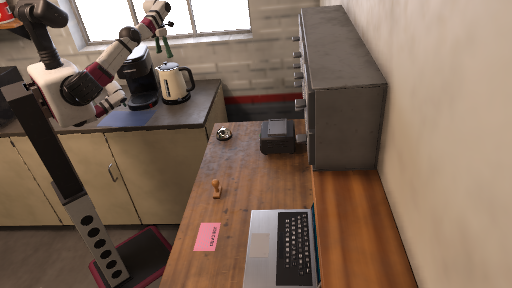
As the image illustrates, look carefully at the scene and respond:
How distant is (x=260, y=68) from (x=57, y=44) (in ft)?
4.537

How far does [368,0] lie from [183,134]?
4.418 ft

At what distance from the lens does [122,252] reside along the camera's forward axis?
1965mm

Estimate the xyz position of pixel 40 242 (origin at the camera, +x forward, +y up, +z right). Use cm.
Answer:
(242.3, -71.5, -156.3)

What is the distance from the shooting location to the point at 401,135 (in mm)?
543

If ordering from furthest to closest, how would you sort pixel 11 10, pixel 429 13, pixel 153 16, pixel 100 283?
pixel 11 10, pixel 100 283, pixel 153 16, pixel 429 13

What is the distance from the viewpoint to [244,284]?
1.012 meters

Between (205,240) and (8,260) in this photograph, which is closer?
(205,240)

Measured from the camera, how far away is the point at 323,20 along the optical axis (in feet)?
3.188

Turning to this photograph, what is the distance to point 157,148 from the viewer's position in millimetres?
1954

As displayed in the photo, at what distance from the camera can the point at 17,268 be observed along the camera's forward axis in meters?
2.250

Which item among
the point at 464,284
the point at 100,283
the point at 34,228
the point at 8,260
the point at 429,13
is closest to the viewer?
the point at 464,284

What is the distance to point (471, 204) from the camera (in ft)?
1.088

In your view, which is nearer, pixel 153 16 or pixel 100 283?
pixel 153 16

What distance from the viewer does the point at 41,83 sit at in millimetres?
1172

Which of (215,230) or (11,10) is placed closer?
(215,230)

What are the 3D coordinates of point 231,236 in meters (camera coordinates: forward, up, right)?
(1.191, -0.330, -0.087)

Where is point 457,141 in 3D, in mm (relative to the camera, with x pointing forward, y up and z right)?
(355, 3, 214)

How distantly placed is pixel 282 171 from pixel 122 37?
0.848m

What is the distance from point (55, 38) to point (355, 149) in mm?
2305

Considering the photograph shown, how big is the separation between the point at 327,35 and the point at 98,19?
199.9 centimetres

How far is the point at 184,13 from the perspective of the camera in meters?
2.225

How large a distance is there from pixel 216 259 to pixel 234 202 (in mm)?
268
